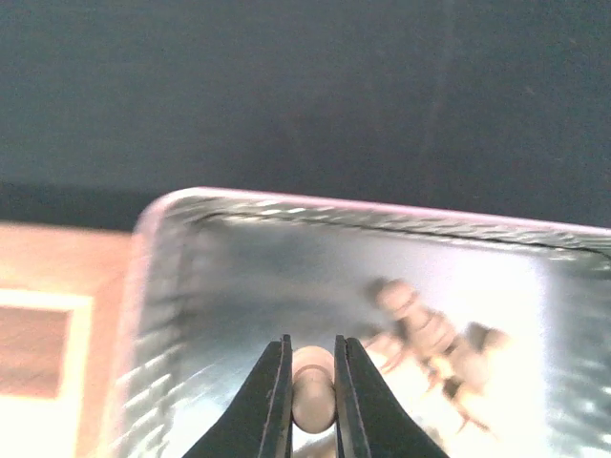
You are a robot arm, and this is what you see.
**Need depth of the point at (x=207, y=79) from the camera.
[A] 31.5 cm
[B] 15.4 cm**
B

**Quick check: how far is the pink tin near (x=363, y=215) from the point at (x=207, y=79)?
[A] 9.2 cm
[B] 5.1 cm
[C] 2.8 cm
[D] 1.6 cm**
A

**Of the point at (x=391, y=189) and the pink tin near (x=363, y=215), which is a longer way from the camera?
[A] the point at (x=391, y=189)
[B] the pink tin near (x=363, y=215)**
A

**For this image, determine the depth of the point at (x=492, y=59).
[A] 15.7 cm
[B] 29.5 cm
[C] 103.4 cm
[D] 55.2 cm**
A

**Looking from the camera, how much further away is the point at (x=128, y=51) than the point at (x=103, y=254)?
[A] 1.2 cm
[B] 3.3 cm
[C] 2.0 cm**
B

